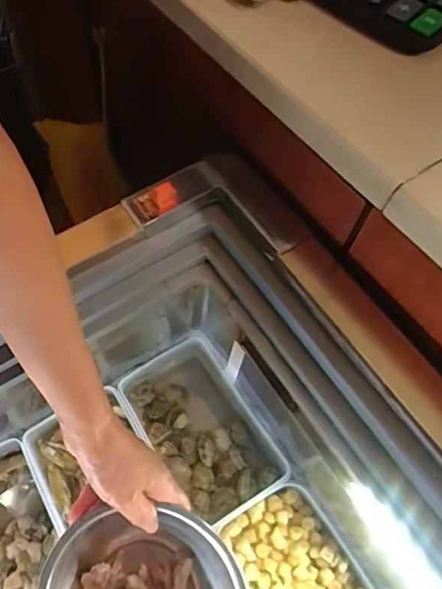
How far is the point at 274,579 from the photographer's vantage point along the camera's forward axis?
534mm

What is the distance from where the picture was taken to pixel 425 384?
1.575 ft

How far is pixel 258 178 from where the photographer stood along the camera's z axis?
0.505 meters

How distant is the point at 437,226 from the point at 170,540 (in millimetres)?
335

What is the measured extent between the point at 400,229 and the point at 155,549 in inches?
13.32

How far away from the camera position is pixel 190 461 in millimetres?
593

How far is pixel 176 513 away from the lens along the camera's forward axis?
0.415 metres

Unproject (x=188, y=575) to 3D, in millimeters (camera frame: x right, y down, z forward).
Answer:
(-33, 242, 436)

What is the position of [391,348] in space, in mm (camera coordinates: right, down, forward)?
(146, 49, 490)

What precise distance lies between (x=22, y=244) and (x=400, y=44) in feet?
1.073

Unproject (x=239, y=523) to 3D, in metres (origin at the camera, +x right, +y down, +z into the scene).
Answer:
(0.013, 0.245, 0.550)

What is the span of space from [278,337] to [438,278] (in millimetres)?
142

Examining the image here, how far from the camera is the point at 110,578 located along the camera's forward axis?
0.429 m

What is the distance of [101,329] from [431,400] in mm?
299

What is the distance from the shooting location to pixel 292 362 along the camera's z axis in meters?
0.449

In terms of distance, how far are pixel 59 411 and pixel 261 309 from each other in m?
0.202

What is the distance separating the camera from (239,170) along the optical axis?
521mm

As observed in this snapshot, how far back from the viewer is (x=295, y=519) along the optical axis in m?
0.563
